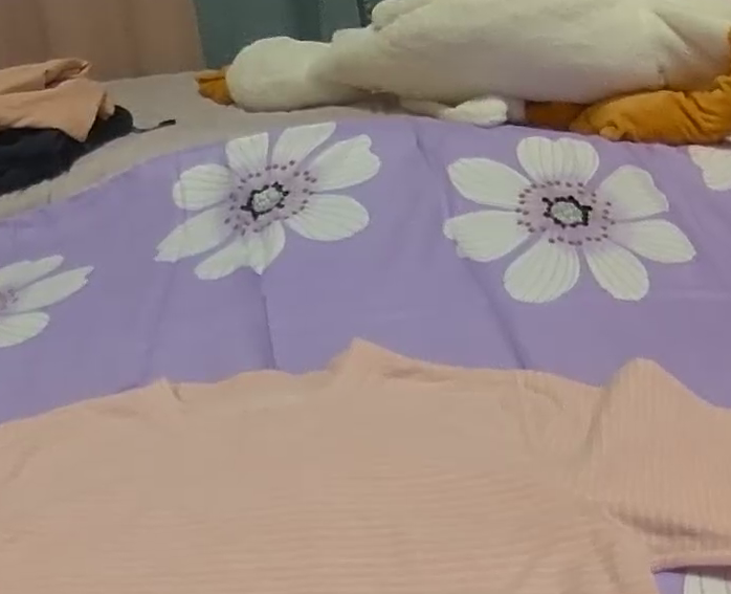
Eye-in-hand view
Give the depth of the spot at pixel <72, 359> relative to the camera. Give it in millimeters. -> Maybe 454mm.
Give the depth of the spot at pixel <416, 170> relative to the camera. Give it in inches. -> The camera is 25.1in from the spot at pixel <416, 170>.
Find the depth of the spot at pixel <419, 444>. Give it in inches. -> I'd estimate 13.0in.
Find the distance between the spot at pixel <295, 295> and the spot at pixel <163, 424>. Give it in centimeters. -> The distance is about 17.3cm.
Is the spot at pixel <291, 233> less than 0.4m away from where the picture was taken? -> Nope
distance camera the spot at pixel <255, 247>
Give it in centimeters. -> Somewhere near 59.4cm.
